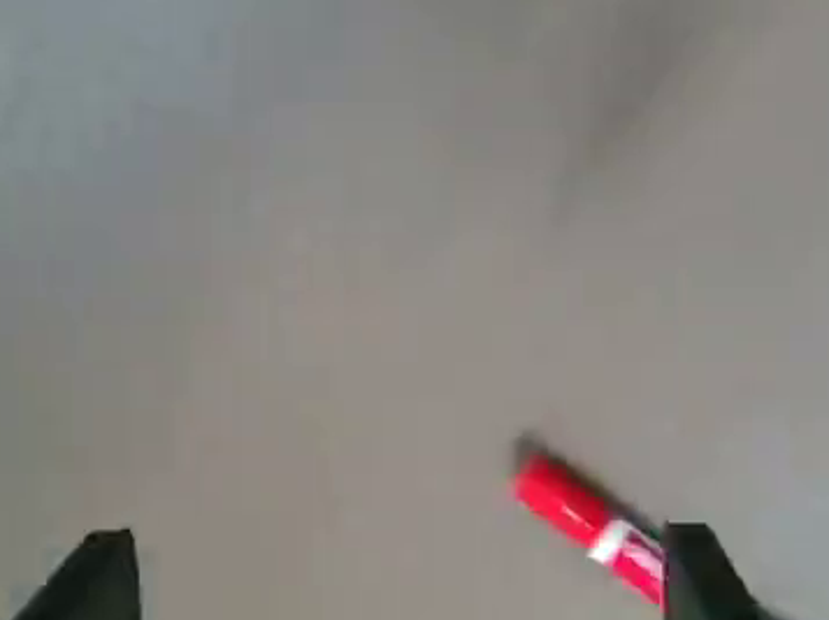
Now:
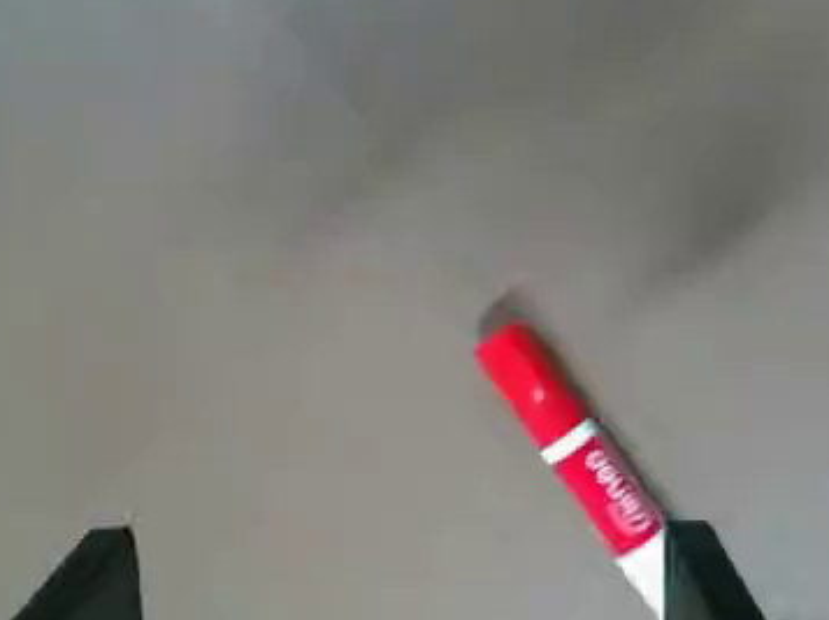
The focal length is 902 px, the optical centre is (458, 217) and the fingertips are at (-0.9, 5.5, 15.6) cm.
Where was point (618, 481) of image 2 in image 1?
[656, 563]
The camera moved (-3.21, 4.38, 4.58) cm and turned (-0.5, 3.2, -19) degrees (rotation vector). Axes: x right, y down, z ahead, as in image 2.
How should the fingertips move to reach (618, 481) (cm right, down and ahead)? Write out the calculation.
Same point in image 1: (656, 563)
Lens distortion: small
Corrected for the turn = (656, 563) rotated by (0.5, -3.2, 19) degrees = (484, 589)
Parallax in x = 484 - 618 = -134 px
Pixels from centre = 484 - 458 = 26 px
Depth = (focal length · move right - pixels from centre · move ahead) / parallax = (902 · (-3.21) - 26 · 4.58) / (-134) = (-2895.42 - 119.08) / (-134) = -3014.5 / (-134) = 22.5 cm
Right of the camera = (x - centre x) · depth / focal length = (618 - 458) · 22.5 / 902 = 4.0 cm
Down from the camera = (y - centre y) · depth / focal length = (481 - 217) · 22.5 / 902 = 6.6 cm
From the fingertips = (right, down, depth) - fingertips = (4.0, 6.6, 22.5) - (-0.9, 5.5, 15.6) = (4.9, 1.1, 6.9) cm
Between the fingers? no
